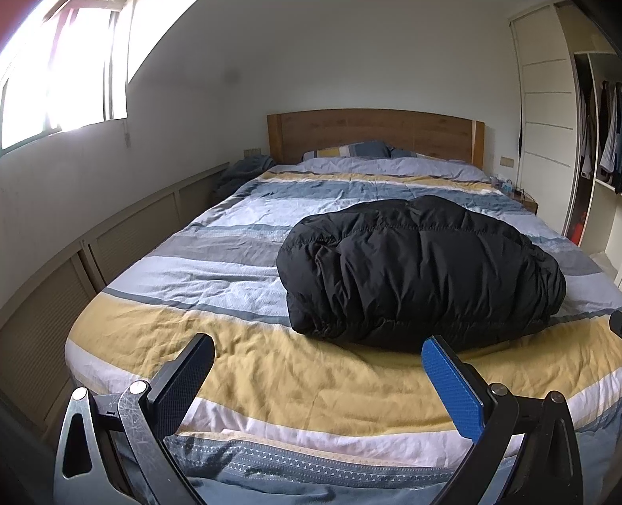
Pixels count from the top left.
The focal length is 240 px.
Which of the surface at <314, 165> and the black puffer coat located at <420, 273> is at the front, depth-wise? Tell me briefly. Looks like the black puffer coat located at <420, 273>.
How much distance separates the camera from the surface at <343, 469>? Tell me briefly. 186 mm or so.
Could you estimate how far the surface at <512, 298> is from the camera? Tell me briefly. It's about 272 mm away.
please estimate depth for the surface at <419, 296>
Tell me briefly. Estimated at 304 mm.
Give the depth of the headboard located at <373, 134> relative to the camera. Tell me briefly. About 1736 mm.
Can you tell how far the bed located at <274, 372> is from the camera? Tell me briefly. Depth: 329 mm.
